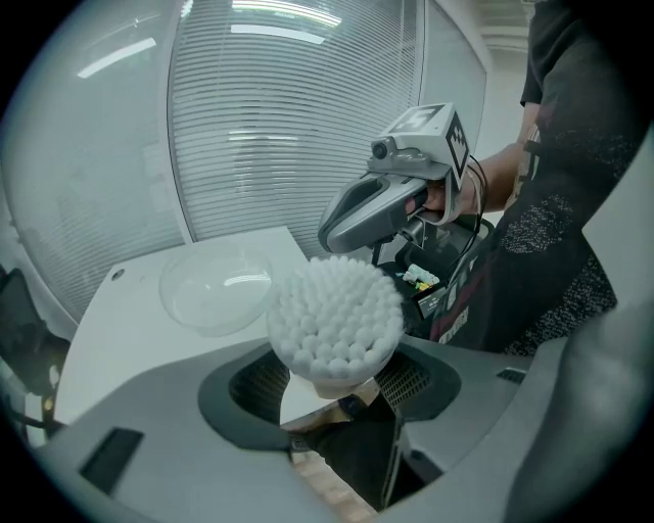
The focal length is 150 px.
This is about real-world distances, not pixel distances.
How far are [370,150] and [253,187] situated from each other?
21.48 inches

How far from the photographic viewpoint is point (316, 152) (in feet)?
1.748

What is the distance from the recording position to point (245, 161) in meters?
0.442

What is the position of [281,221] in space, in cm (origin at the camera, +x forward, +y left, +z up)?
(63.1, 20.0, 17.2)

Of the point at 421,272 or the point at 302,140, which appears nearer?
the point at 302,140

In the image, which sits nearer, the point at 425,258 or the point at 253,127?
the point at 253,127

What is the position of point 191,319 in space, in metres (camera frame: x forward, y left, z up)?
(0.252, 0.291, -0.123)

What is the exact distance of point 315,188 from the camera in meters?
0.620

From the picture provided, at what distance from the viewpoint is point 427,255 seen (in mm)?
936

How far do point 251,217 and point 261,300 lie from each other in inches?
15.45

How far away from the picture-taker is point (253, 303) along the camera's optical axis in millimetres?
311

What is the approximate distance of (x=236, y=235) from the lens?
0.529 meters

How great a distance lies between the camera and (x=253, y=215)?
0.563 meters

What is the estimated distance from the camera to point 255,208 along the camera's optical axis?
55.3cm

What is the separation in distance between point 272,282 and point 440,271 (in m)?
0.985

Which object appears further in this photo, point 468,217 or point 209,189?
point 468,217

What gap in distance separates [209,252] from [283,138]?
47.0cm
